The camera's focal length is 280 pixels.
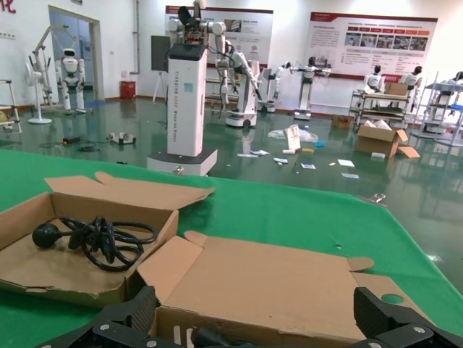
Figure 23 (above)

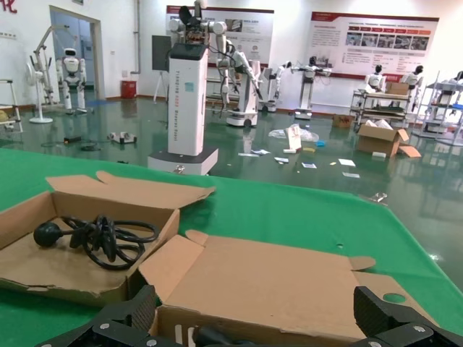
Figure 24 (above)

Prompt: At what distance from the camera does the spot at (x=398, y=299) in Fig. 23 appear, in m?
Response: Roughly 0.39 meters from the viewpoint.

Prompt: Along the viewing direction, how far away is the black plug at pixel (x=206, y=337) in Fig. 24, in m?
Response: Roughly 0.26 meters.

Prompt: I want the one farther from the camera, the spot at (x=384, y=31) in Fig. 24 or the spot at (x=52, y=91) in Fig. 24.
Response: The spot at (x=384, y=31) in Fig. 24 is the more distant one.

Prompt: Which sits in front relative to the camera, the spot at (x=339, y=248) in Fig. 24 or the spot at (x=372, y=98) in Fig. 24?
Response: Pretty sure it's the spot at (x=339, y=248) in Fig. 24.

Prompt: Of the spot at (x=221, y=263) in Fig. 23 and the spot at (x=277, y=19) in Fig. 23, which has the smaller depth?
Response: Pretty sure it's the spot at (x=221, y=263) in Fig. 23.

